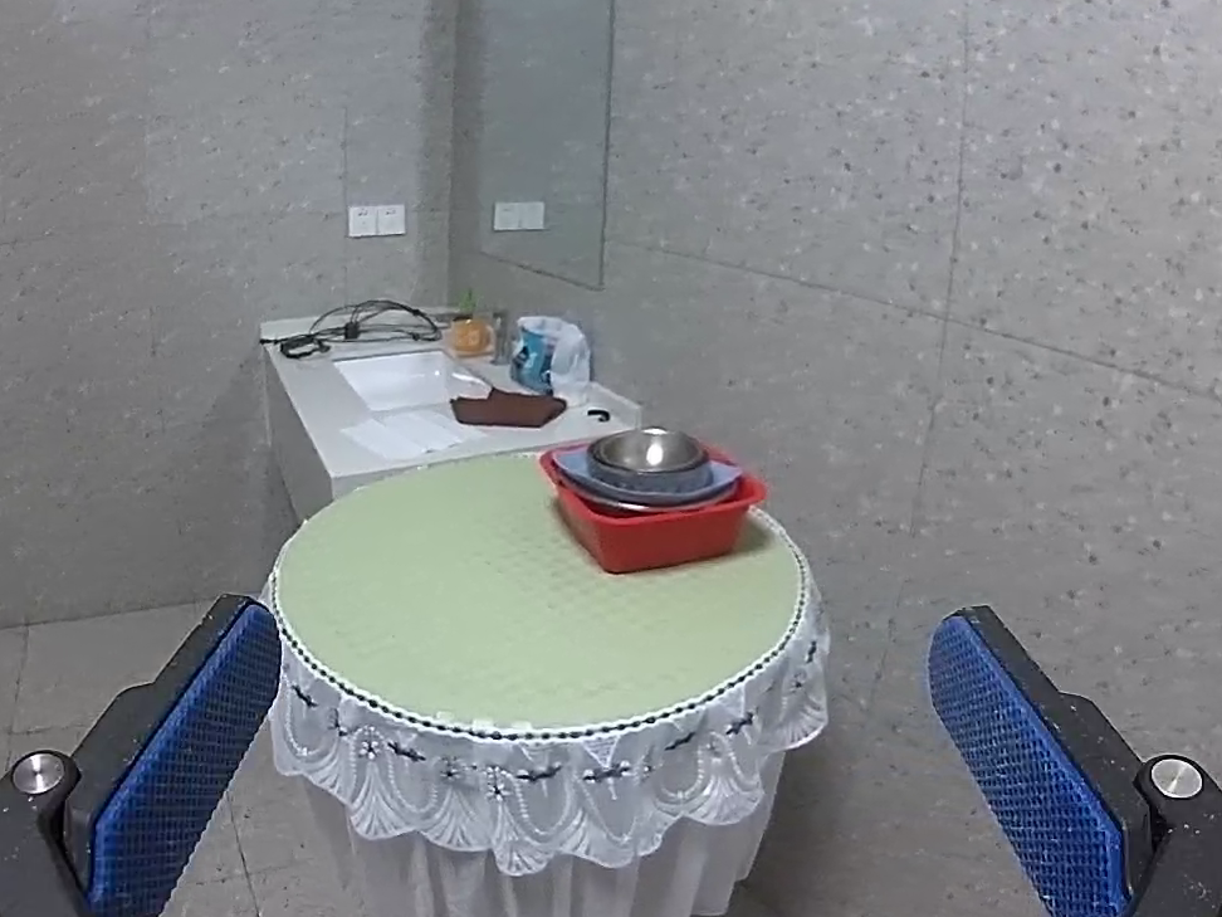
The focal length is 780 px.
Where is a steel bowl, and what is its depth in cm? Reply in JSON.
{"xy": [636, 454], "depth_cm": 90.9}
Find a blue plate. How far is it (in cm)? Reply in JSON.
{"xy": [573, 466], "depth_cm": 86.7}
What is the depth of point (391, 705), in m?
0.60
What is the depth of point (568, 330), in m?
1.61
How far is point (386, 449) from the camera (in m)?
1.35
